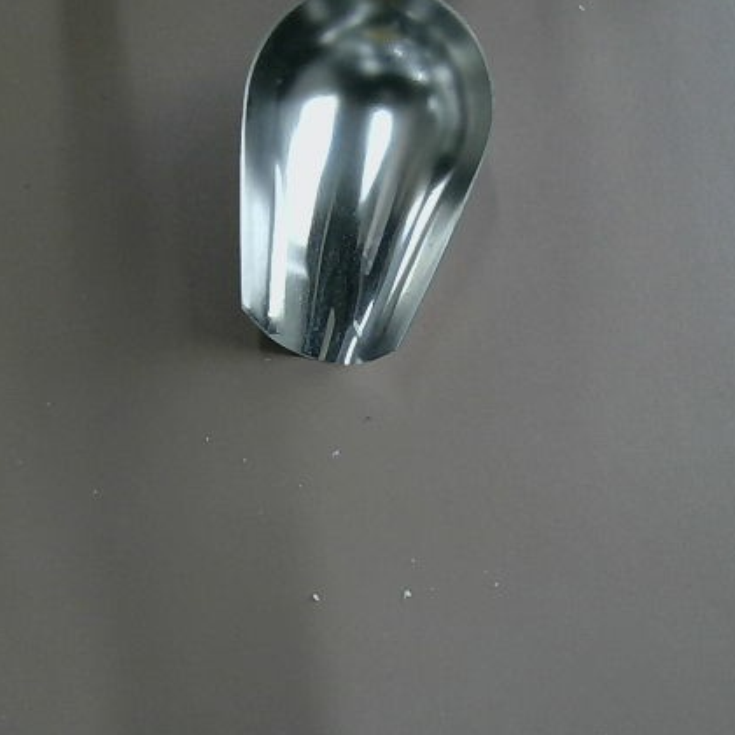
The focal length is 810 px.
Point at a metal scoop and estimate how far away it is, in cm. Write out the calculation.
Pixel: (357, 177)
Endpoints: (239, 170), (474, 176)
Apparent span = √((474 − 239)² + (176 − 170)²) = 235 px
Physical span ≈ 9.2 cm
Depth = focal length × physical span / apparent span = 810 × 9.2 / 235 = 31.7 cm
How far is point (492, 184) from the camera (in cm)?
34.6
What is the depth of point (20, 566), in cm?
35.2
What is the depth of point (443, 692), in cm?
34.4
